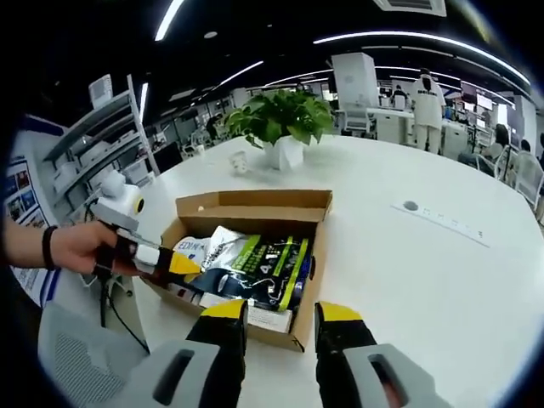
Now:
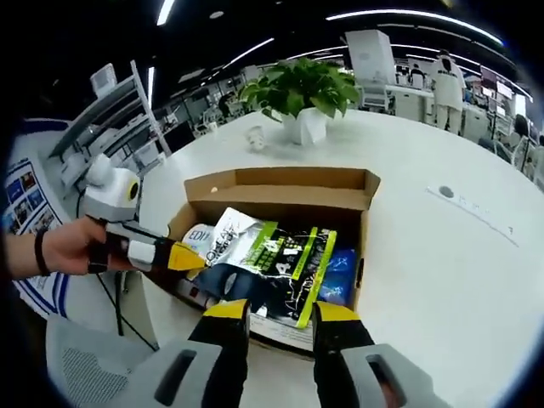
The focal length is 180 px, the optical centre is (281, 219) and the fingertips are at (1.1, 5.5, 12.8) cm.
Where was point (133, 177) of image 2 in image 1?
[140, 193]
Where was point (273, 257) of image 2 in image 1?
[257, 262]
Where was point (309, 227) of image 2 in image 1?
[286, 236]
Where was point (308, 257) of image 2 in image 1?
[286, 259]
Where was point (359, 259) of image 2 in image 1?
[312, 259]
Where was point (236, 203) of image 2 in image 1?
[219, 218]
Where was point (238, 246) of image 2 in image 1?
[228, 254]
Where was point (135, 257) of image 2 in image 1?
[141, 260]
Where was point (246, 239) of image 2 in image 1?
[234, 248]
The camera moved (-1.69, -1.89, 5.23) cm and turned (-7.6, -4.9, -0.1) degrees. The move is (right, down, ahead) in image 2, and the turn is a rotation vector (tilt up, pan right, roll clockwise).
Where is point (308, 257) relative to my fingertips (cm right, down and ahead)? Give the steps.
In image 1: (286, 259)
Lens distortion: small
With the camera's turn undone = (286, 259) rotated by (7.6, 4.9, 0.1) degrees = (301, 235)
Shift in y = 235 - 257 = -22 px
Pixels from centre = 235 - 219 = 16 px
Depth = (focal length · move down - pixels from centre · move ahead) / shift = (180 · (-1.89) - 16 · 5.23) / (-22) = (-340.2 - 83.68) / (-22) = -423.88 / (-22) = 19.3 cm
Right of the camera ≈ 3.0 cm
Down from the camera ≈ 4.2 cm
From the fingertips = (right, down, depth) - fingertips = (3.0, 4.2, 19.3) - (1.1, 5.5, 12.8) = (1.9, -1.3, 6.5) cm
Between the fingers? no
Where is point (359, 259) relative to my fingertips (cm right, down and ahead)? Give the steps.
In image 1: (312, 259)
Lens distortion: too large to triangulate
Depth ≈ 14.5 cm
Right of the camera ≈ 6.9 cm
Down from the camera ≈ 3.5 cm
From the fingertips = (right, down, depth) - fingertips = (6.9, 3.5, 14.5) - (1.1, 5.5, 12.8) = (5.8, -2.0, 1.7) cm
Between the fingers? no
